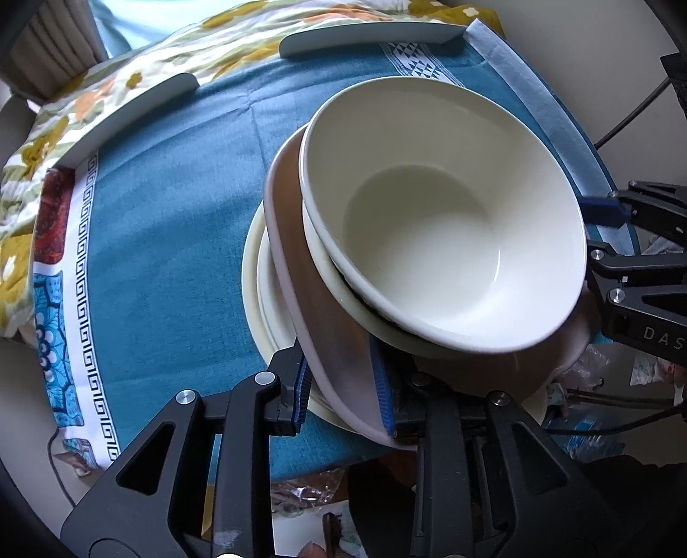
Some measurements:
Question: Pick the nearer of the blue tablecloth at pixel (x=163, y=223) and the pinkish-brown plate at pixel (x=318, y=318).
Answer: The pinkish-brown plate.

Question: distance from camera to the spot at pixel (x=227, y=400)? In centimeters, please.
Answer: About 7.1 cm.

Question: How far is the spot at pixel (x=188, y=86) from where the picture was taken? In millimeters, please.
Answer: About 223 mm.

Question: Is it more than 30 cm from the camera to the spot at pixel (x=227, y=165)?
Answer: No.

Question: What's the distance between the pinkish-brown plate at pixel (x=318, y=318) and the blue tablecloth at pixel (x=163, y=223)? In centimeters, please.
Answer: About 18.5 cm.

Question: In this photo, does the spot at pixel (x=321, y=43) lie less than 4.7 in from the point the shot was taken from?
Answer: No.

